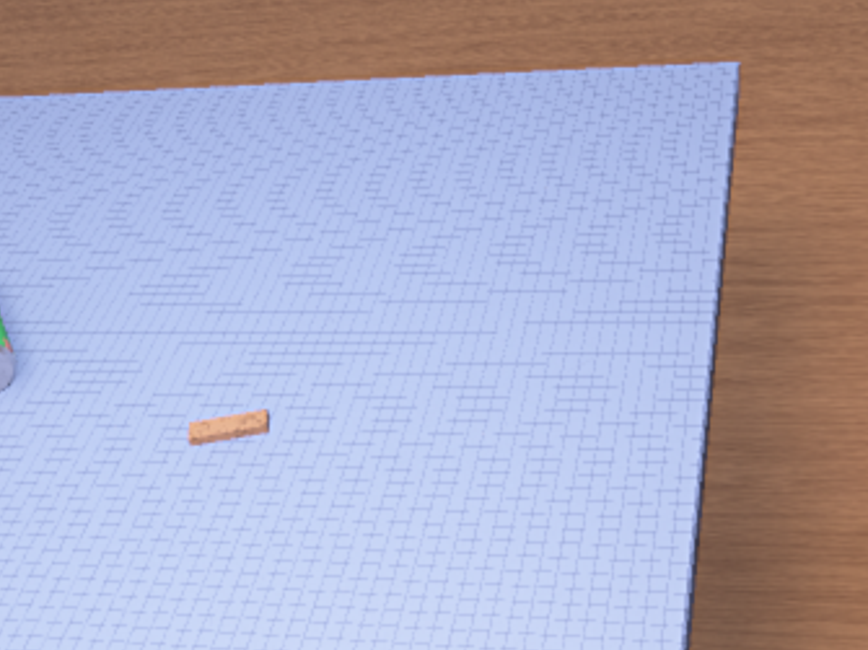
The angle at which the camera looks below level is 40 deg.
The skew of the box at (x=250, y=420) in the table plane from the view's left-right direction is 2 deg.
